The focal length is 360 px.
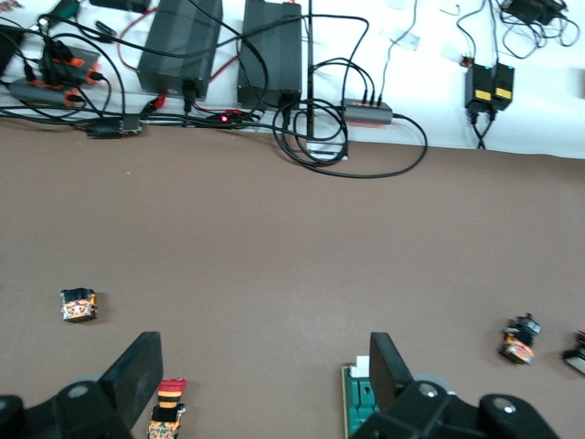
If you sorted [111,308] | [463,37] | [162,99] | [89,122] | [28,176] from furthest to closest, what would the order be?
[463,37] > [162,99] > [89,122] > [28,176] > [111,308]

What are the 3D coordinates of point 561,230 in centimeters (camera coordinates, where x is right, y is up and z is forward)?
(49.8, -1.4, 65.5)

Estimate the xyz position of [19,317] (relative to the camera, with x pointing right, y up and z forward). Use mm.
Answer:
(-388, -133, 495)

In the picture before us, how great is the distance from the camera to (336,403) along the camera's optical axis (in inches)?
19.62

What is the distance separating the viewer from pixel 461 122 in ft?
2.454

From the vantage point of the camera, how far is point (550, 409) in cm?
52.7

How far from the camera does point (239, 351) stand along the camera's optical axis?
51.1 centimetres

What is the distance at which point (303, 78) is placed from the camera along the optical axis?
73.5cm

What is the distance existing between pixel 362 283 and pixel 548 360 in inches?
12.48

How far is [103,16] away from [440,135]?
2.448 feet

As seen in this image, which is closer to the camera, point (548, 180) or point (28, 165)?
point (28, 165)

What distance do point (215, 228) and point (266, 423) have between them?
29.8cm

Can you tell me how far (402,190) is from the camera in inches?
25.64

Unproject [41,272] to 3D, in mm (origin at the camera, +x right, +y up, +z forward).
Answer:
(-377, -72, 522)

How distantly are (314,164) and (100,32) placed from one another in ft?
1.710

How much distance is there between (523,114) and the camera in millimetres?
778

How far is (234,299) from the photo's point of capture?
0.540 meters

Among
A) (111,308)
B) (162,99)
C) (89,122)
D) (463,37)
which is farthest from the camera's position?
(463,37)

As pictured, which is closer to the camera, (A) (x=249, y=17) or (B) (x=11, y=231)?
(B) (x=11, y=231)

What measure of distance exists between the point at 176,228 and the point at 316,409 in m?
0.346

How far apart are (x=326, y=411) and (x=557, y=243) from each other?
20.22 inches

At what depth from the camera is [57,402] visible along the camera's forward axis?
0.331ft

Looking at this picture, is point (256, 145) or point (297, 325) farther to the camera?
point (256, 145)
